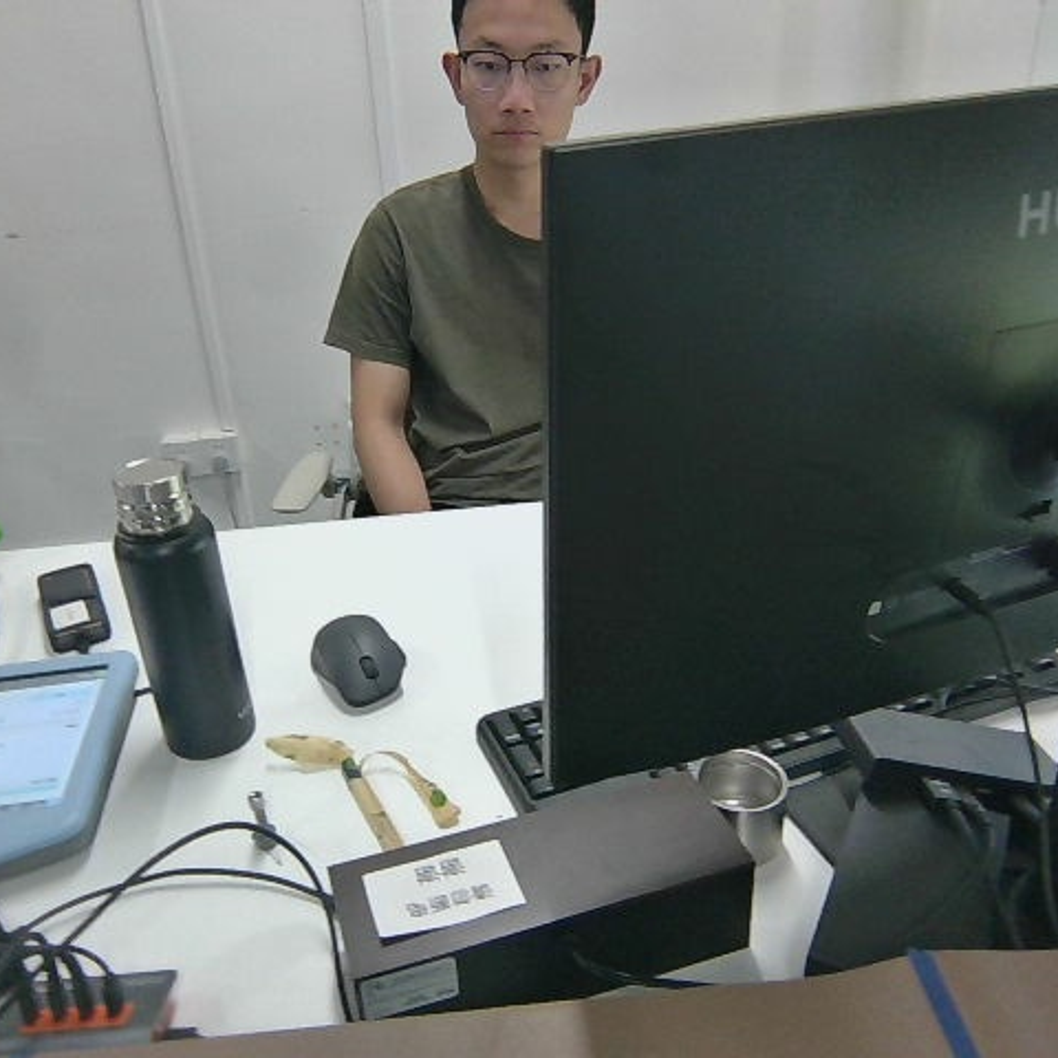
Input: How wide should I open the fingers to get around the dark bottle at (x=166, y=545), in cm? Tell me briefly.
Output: Somewhere near 6.5 cm.
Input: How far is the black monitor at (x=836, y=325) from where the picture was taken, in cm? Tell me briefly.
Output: Somewhere near 43.2 cm.
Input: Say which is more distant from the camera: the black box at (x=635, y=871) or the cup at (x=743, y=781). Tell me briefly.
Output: The cup, by depth.
